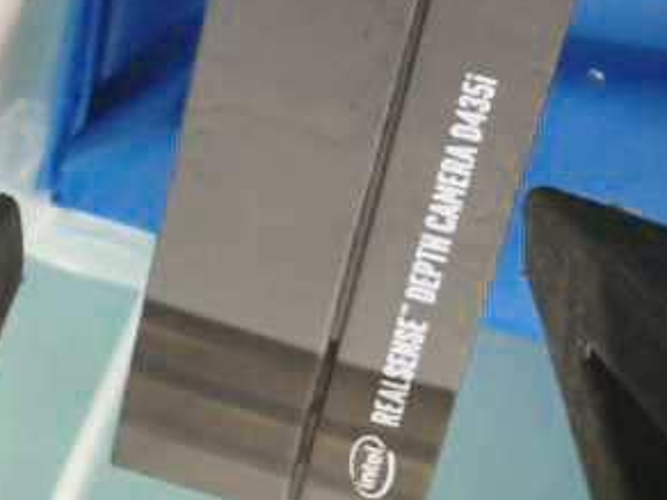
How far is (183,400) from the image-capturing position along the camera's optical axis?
0.820ft

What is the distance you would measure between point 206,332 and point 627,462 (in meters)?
0.12

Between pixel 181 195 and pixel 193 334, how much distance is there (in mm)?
25

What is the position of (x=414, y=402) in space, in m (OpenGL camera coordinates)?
(0.013, -0.025, -0.244)

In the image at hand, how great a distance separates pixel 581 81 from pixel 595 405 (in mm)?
166

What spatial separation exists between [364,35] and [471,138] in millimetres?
23

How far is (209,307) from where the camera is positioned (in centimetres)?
24.2

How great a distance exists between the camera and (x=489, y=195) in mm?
227

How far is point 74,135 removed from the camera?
0.32 metres

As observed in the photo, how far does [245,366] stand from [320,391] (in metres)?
0.01

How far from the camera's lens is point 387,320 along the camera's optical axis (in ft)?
0.78

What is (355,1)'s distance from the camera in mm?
216

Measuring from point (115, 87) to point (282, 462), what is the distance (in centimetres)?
10.5

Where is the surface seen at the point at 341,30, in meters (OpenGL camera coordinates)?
(0.001, 0.032, -0.219)

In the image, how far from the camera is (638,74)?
11.67 inches

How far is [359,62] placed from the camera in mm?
220

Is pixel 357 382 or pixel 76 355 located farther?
pixel 76 355

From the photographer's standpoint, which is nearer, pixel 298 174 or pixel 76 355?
pixel 298 174

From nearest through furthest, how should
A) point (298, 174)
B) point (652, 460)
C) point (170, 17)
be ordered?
point (652, 460) → point (298, 174) → point (170, 17)

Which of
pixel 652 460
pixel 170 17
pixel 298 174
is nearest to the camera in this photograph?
pixel 652 460

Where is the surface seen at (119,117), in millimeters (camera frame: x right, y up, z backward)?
(-46, 29, -320)

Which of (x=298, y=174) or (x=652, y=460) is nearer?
(x=652, y=460)

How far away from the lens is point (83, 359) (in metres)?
0.35
